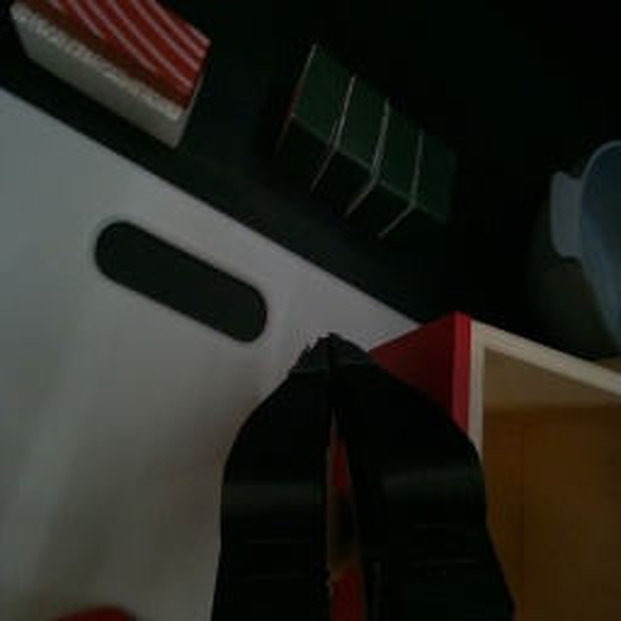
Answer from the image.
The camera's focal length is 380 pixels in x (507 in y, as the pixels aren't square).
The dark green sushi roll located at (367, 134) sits 17.8 cm from the camera.
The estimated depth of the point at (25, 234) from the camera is 14.8 cm.
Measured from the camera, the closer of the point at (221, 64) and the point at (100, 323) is the point at (100, 323).
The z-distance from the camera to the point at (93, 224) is 15.8 cm.
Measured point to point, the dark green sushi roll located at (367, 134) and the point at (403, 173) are 2.3 cm apart.
